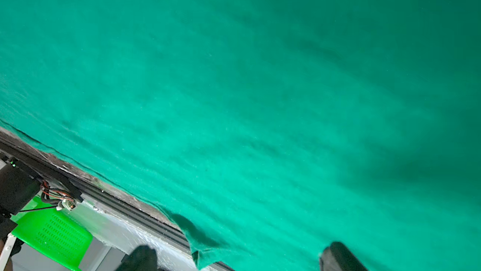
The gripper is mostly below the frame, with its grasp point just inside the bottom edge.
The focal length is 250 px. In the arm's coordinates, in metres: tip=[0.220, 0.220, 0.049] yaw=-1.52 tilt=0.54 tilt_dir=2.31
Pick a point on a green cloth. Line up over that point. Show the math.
Green cloth: at (315, 66)
Spot straight below the gripper: (273, 174)
Error right in the image ≈ 0.007 m
Error up in the image ≈ 0.061 m
Image right, in the arm's axes = (cos(yaw), sin(yaw)) = (cos(-1.52), sin(-1.52)) = (0.051, -0.999)
Image up, in the arm's axes = (-sin(yaw), cos(yaw)) = (0.999, 0.051)
Move = error right * image right + error up * image up = 0.007 * (0.051, -0.999) + 0.061 * (0.999, 0.051) = (0.061, -0.004) m
New position = tip + move = (0.220, 0.220) + (0.061, -0.004) = (0.281, 0.216) m
Length of the move = sqrt(0.061^2 + (-0.004)^2) = 0.061 m
Lined up before the move (within 0.02 m)? 0.061 >= 0.02, so no
